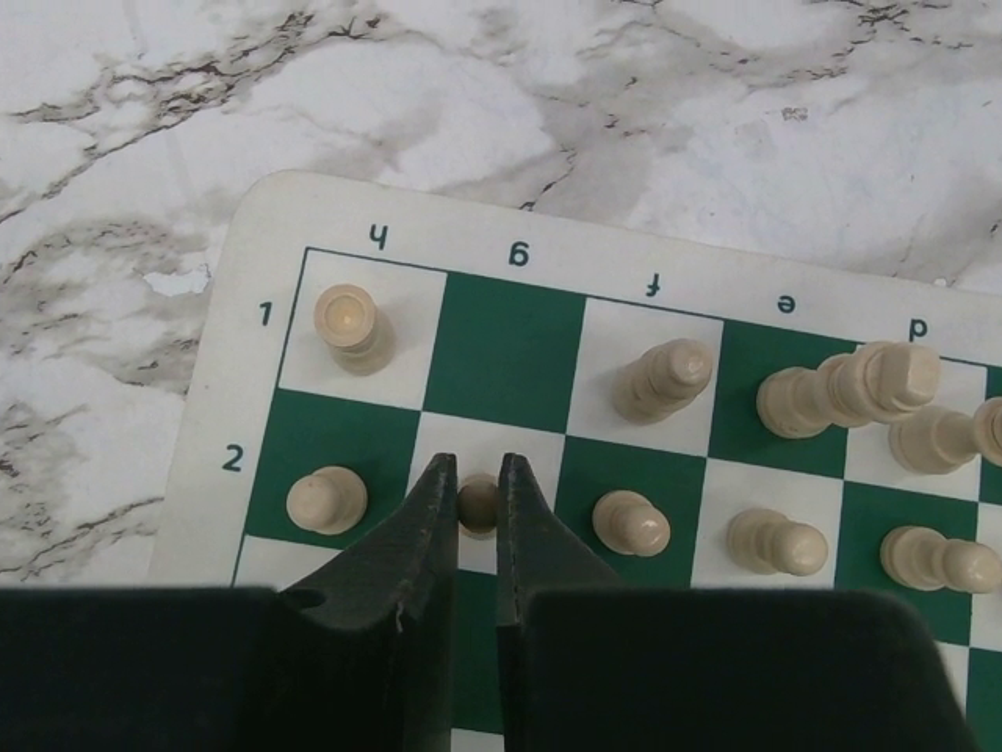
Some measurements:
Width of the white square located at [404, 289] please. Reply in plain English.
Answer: Maybe 3.6 centimetres.
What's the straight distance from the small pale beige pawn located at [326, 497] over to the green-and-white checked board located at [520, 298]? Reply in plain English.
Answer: Around 7.1 centimetres.
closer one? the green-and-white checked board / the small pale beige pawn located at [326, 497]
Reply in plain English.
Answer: The small pale beige pawn.
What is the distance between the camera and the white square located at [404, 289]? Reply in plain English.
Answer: Depth: 17.7 centimetres.
